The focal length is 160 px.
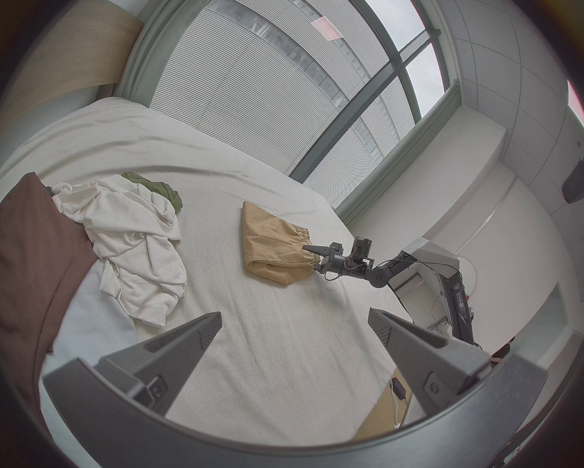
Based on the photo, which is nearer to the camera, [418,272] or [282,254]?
[282,254]

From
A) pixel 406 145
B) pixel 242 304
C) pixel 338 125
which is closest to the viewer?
pixel 242 304

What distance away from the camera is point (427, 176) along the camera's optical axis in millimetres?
1510

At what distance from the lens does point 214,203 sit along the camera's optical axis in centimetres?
43.6

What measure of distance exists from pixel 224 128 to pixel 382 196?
76.81 inches

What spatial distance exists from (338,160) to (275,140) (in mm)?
649

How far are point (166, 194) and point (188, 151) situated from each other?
376 millimetres

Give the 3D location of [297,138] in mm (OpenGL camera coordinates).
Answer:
(44, 836, -1253)

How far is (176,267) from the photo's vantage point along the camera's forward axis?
0.740 feet

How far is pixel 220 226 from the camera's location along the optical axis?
0.394 metres

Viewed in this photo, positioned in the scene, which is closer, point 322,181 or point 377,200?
point 322,181

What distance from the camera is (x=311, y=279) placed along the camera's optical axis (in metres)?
0.491

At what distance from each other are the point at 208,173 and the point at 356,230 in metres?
1.974

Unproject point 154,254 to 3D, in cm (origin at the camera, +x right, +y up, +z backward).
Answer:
(-21.6, -3.2, -19.8)

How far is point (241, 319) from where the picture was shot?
26.6 cm

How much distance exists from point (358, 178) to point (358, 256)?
1577 mm

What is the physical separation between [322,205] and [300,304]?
1073 mm

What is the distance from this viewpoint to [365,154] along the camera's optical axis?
1500 mm

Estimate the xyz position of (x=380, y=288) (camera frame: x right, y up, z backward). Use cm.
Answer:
(52.9, -32.5, -83.8)

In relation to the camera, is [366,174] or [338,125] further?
[366,174]

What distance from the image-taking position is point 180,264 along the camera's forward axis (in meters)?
0.239

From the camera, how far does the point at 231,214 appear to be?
0.455 m

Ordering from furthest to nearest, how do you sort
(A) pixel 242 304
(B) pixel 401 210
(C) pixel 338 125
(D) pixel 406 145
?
(B) pixel 401 210
(D) pixel 406 145
(C) pixel 338 125
(A) pixel 242 304
